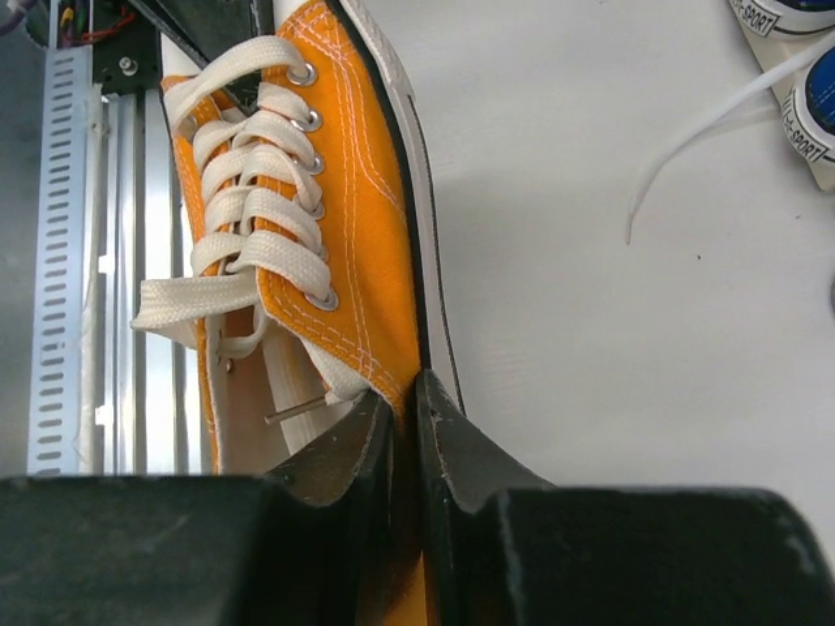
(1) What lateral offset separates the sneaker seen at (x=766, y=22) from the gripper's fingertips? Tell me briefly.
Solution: Roughly 210 millimeters right.
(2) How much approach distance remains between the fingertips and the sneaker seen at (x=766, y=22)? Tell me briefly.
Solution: About 243 millimeters along the axis.
